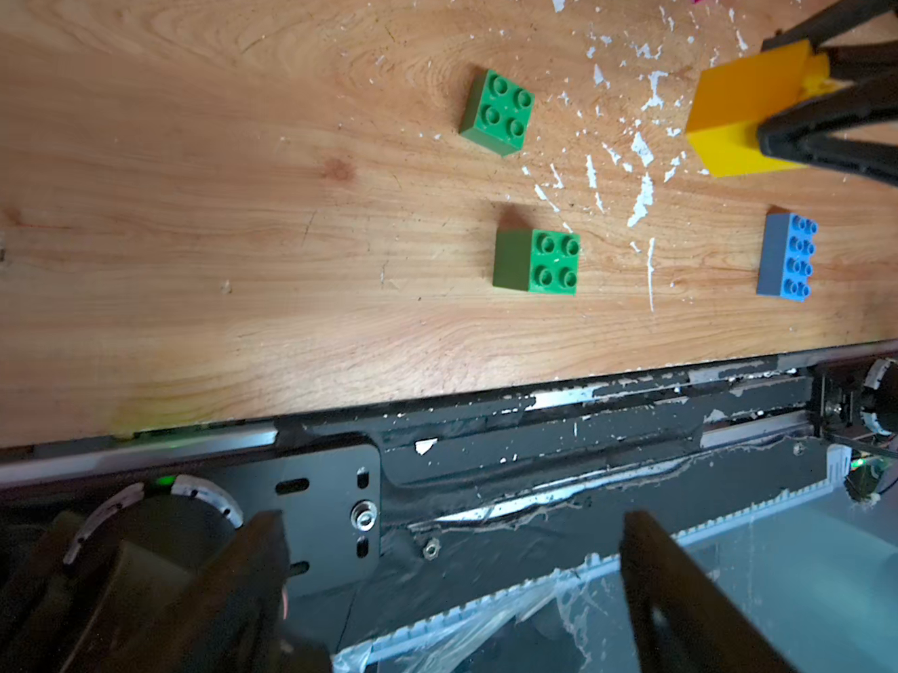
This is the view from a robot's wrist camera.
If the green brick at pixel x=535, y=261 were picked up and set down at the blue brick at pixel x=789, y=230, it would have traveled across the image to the right.
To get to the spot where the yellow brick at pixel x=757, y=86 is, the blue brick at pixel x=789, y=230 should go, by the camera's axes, 14 centimeters to the left, 4 centimeters up and 17 centimeters back.
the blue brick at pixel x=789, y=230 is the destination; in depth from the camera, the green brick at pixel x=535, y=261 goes farther
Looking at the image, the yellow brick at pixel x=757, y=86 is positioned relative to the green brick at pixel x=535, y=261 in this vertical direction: up.
